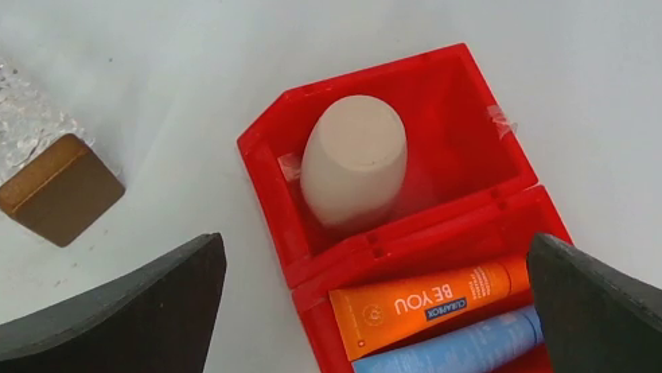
gap fingertips the blue tube near (447, 370) ... 219mm.
the orange tube near (433, 300) depth along approach from fingertips ... 79mm.
the orange tube near (433, 300) lateral displacement from the jaws ... 38mm to the right.
